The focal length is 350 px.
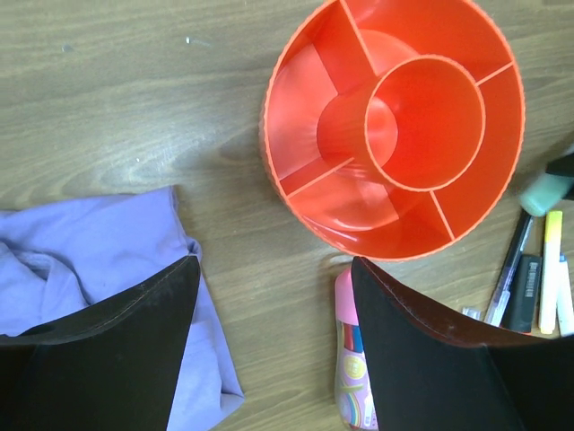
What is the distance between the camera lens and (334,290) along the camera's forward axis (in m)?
0.283

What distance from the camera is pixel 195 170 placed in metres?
0.261

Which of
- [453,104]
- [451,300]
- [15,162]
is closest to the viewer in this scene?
[453,104]

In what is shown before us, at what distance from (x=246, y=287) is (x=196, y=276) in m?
0.136

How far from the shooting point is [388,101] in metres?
0.245

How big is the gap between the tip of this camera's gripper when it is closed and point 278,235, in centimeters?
13.3

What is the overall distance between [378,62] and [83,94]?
0.205m

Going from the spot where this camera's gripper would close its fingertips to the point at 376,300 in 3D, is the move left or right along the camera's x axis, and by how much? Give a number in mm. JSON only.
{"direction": "right", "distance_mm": 34}

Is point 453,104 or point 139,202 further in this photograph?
point 139,202

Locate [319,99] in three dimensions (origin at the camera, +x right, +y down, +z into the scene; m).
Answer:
(0.021, -0.084, 0.244)

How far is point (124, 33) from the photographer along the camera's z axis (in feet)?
0.782

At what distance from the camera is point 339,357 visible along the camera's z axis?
28.3 centimetres

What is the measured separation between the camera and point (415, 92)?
0.208m

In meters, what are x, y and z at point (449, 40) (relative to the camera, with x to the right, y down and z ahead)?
(0.099, -0.111, 0.215)

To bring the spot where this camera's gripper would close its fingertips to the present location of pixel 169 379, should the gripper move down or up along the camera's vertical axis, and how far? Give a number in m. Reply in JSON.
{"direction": "down", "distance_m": 0.034}

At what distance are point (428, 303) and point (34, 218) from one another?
0.249m

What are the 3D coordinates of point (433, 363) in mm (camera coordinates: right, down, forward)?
(28, 28, 67)

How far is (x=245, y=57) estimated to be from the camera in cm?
25.7

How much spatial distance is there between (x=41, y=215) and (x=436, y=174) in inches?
9.77

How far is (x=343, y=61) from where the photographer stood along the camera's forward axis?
21.1 cm

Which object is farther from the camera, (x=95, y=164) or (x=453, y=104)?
(x=95, y=164)

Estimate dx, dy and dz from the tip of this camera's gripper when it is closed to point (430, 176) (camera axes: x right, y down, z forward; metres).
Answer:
(0.082, -0.042, 0.040)

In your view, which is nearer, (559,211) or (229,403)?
(229,403)

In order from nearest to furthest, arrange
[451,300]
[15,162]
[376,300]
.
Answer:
1. [376,300]
2. [15,162]
3. [451,300]

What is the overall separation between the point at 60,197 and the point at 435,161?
0.819 feet

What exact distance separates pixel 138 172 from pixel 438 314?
230 mm

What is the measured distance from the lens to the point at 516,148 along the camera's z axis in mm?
207
